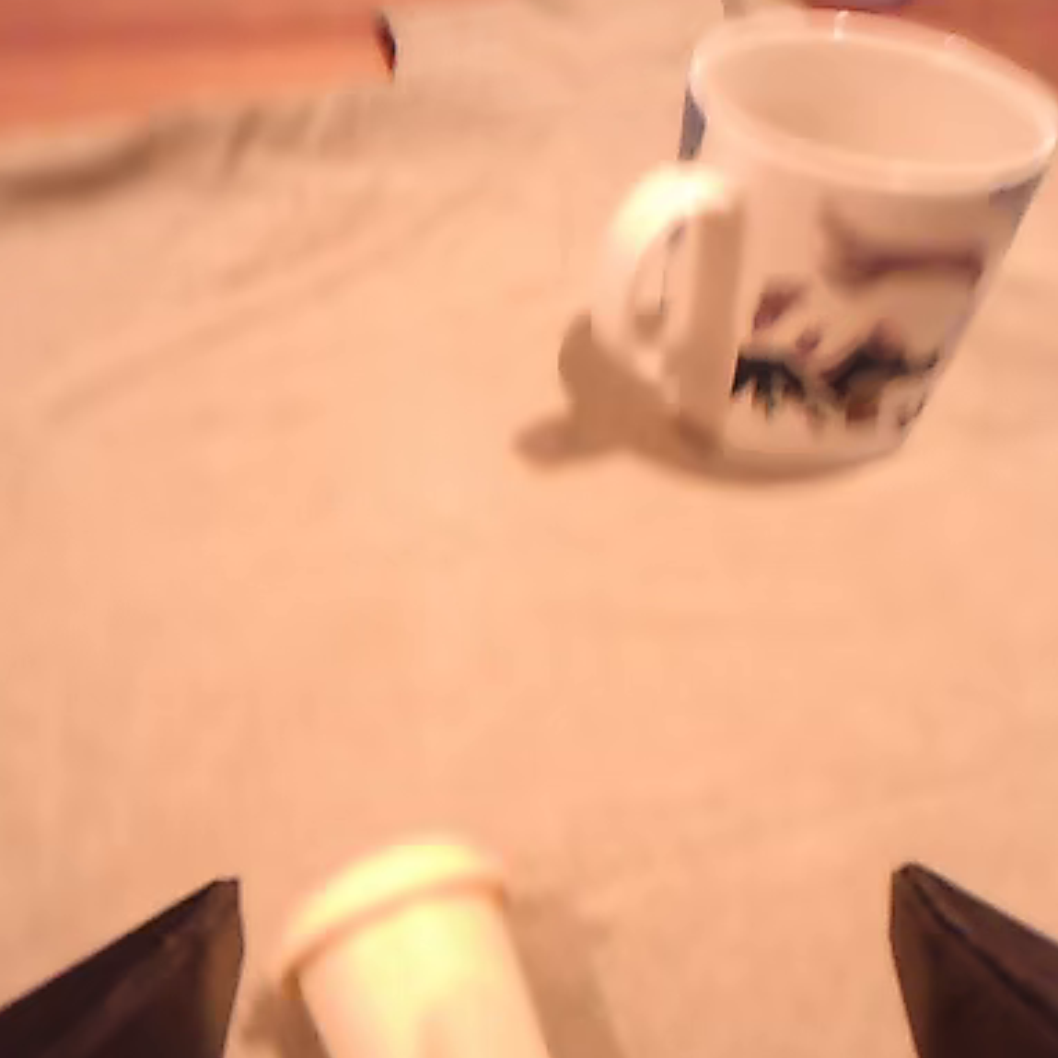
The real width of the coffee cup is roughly 8 centimetres.
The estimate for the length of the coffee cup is 11 centimetres.
